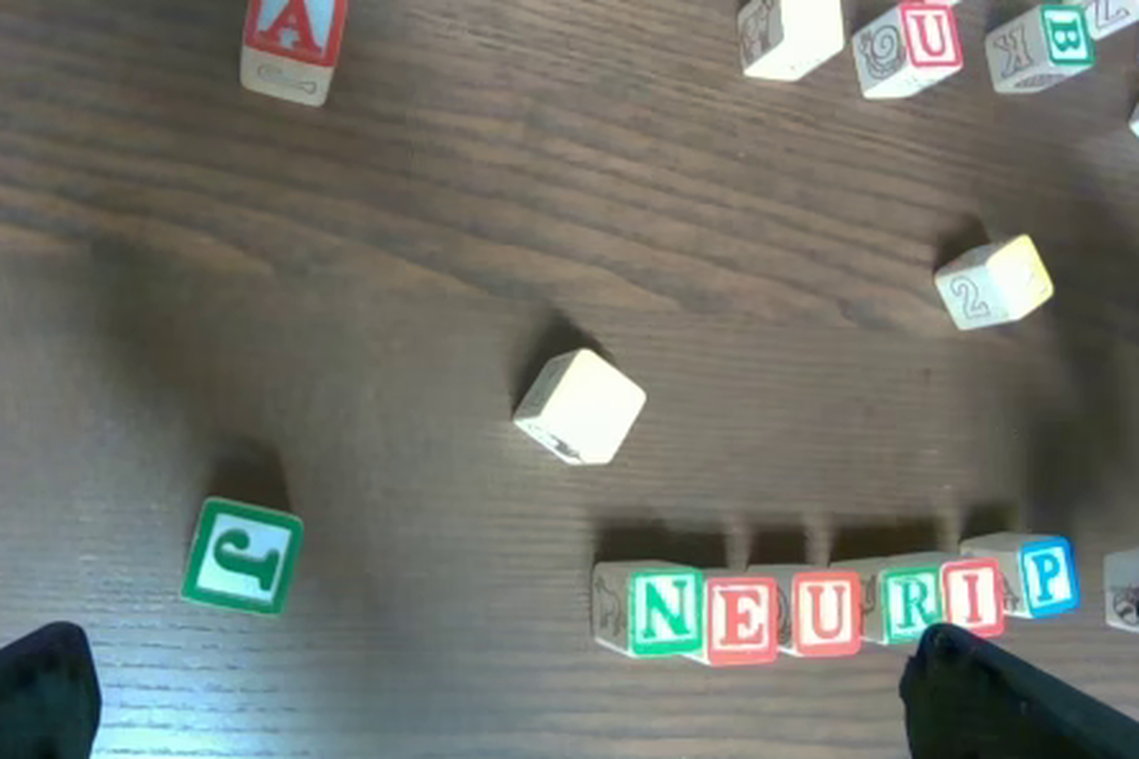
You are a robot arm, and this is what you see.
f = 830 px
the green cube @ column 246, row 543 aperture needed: 2.9 centimeters.
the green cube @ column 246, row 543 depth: 24.8 centimeters.
